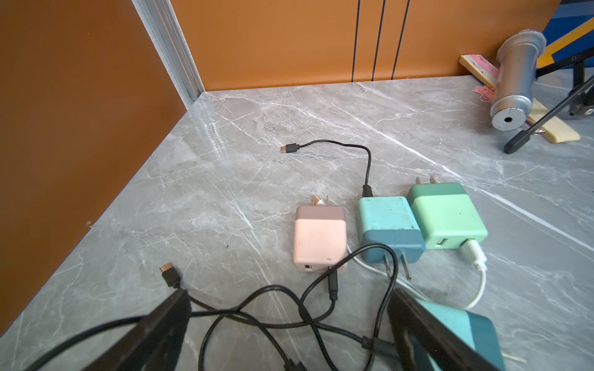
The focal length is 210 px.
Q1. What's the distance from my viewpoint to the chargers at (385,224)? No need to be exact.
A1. 16 cm

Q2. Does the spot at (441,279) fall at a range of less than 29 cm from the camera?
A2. yes

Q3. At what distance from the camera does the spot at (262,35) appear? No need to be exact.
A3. 38 cm

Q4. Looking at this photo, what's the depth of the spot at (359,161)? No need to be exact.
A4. 24 cm

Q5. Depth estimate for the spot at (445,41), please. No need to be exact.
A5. 35 cm

